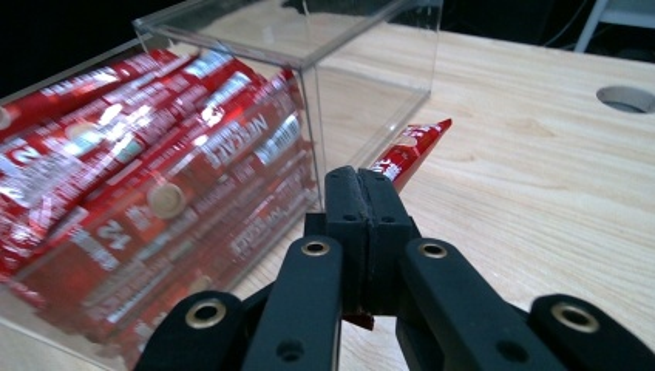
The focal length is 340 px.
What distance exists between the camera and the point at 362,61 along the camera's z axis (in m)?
0.209

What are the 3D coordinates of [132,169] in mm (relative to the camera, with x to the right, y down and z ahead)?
(-83, -7, 142)

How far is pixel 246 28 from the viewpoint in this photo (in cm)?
30.9

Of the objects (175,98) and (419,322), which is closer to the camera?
(419,322)

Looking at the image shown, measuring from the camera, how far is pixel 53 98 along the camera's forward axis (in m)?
0.178

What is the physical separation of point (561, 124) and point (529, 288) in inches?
6.97

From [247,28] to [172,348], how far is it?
0.315 m

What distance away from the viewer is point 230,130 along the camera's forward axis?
0.519 feet

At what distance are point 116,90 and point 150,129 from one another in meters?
0.065

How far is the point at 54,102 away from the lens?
17.8 cm

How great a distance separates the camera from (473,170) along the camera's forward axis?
0.260 metres

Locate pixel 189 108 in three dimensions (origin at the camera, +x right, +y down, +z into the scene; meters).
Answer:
(-0.070, -0.039, 0.170)

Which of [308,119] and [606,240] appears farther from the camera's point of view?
[606,240]

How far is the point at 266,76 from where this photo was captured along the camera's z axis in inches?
7.43

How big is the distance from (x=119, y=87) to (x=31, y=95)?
0.041 meters

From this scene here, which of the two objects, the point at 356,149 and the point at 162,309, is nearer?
the point at 162,309

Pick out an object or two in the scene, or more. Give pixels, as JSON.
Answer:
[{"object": "red sachet", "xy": [410, 152]}]

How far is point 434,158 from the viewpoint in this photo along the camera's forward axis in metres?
0.273
